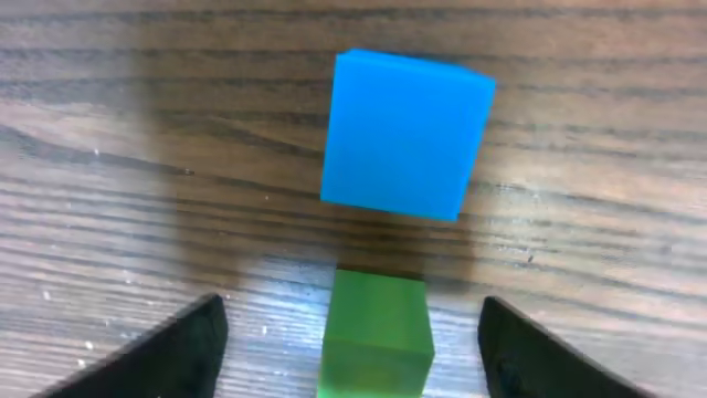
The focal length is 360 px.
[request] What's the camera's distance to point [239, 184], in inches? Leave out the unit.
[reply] 4
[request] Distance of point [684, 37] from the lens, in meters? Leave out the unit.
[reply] 0.08
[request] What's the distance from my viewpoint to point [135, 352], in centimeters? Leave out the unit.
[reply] 6
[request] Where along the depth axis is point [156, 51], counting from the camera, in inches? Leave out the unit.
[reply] 3
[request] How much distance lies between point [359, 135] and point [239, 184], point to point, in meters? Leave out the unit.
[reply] 0.05
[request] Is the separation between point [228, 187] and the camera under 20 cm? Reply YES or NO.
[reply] YES
